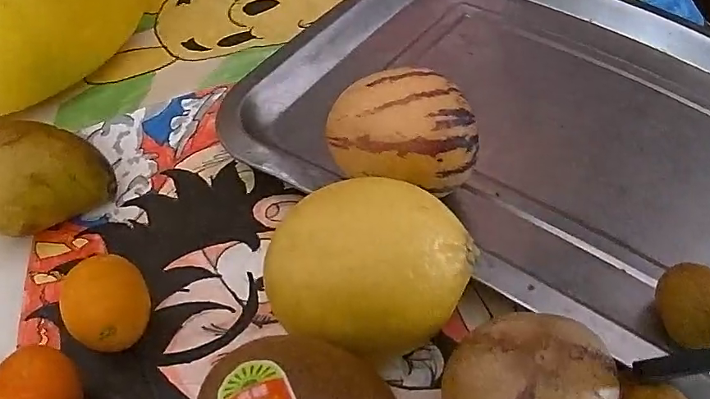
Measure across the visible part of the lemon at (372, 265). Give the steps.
Real span ≈ 5.6 cm
Edge pixels: (274, 233), (461, 295)
Apparent span = √((461 - 274)² + (295 - 233)²) = 197 px
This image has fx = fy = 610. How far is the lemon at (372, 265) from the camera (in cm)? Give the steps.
Distance = focal length · real span / apparent span = 610 · 5.6 / 197 = 17.3 cm
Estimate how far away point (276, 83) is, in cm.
27.4
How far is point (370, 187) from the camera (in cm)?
17.2
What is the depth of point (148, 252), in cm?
24.2
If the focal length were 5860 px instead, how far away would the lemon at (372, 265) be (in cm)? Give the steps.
Distance = focal length · real span / apparent span = 5860 · 5.6 / 197 = 166.6 cm
